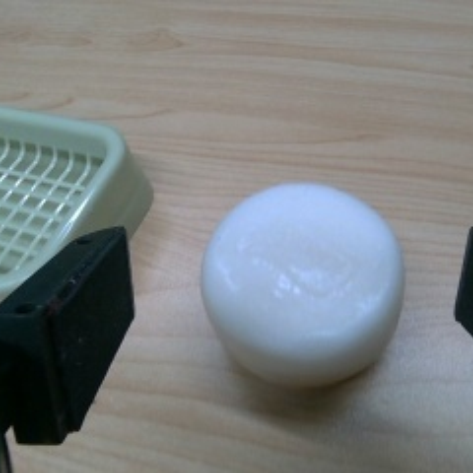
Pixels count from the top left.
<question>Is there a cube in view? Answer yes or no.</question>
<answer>no</answer>
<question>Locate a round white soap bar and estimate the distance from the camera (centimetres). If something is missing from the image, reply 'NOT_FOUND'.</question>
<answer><302, 284>, 12.5 centimetres</answer>
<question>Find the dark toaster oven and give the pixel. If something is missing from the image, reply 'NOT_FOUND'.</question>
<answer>NOT_FOUND</answer>
